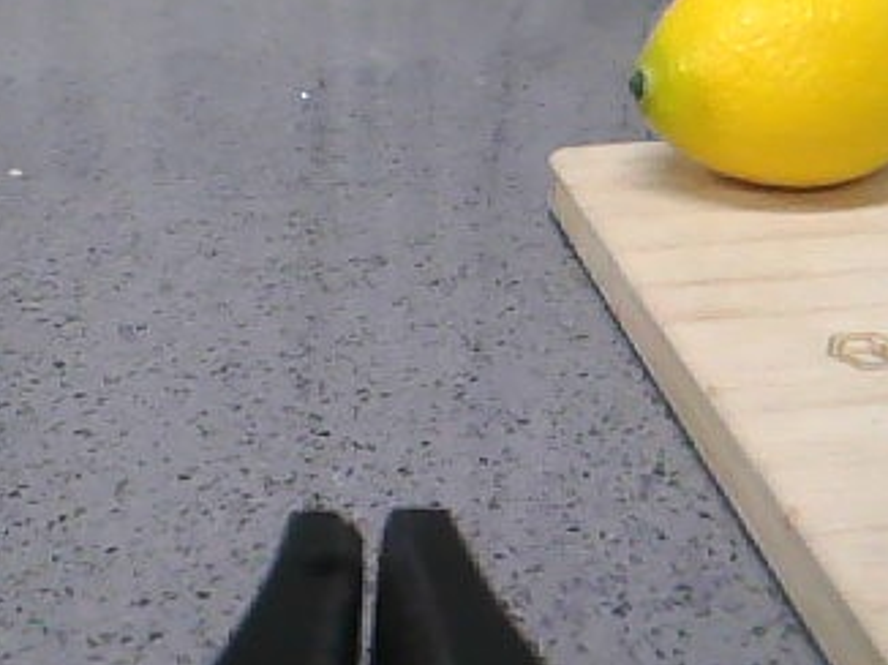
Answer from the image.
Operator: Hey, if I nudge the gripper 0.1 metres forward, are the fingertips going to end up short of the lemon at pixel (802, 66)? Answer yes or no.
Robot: Yes.
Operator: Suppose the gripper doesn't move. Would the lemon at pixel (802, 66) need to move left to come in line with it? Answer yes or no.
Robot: Yes.
